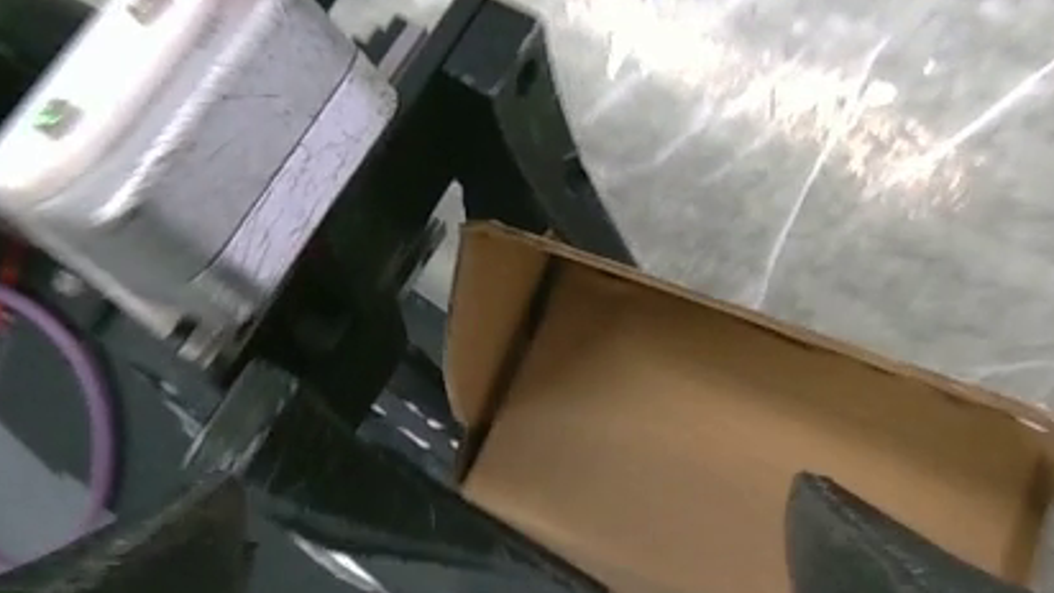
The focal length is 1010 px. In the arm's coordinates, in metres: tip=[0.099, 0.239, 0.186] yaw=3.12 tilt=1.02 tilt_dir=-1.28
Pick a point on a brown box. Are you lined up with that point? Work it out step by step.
Brown box: at (645, 417)
Where the gripper would land if it went straight down: (650, 487)
Gap right in the picture ≈ -0.002 m
Gap up in the picture ≈ 0.014 m
Picture right, in the arm's axes = (cos(yaw), sin(yaw)) = (cos(3.12), sin(3.12)) = (-1.000, 0.022)
Picture up, in the arm's axes = (-sin(yaw), cos(yaw)) = (-0.022, -1.000)
Move = gap right × picture right + gap up × picture up = -0.002 × (-1.000, 0.022) + 0.014 × (-0.022, -1.000) = (0.002, -0.014) m
Goal = tip + move = (0.099, 0.239) + (0.002, -0.014) = (0.101, 0.225) m
Distance to move = √(0.002² + (-0.014)²) = 0.014 m
Lined up (within 0.02 m)? 0.014 < 0.02, so yes
